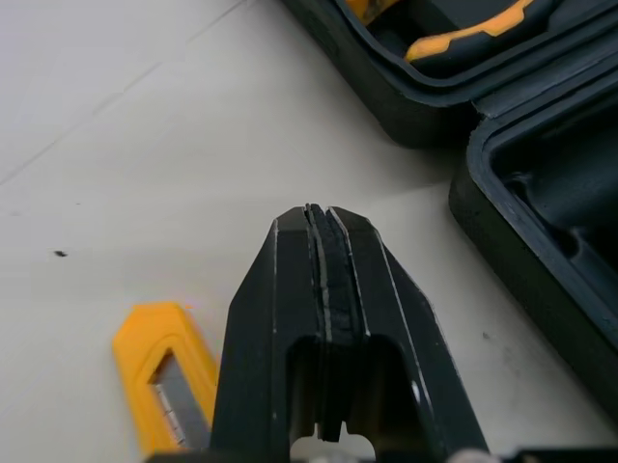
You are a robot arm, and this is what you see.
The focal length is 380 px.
point (169, 298) distance from viewpoint	5.1 inches.
spatial distance point (324, 420) to point (169, 298)	3.4 inches.
dist point (433, 50) to the utility knife @ (158, 372)	5.5 inches.
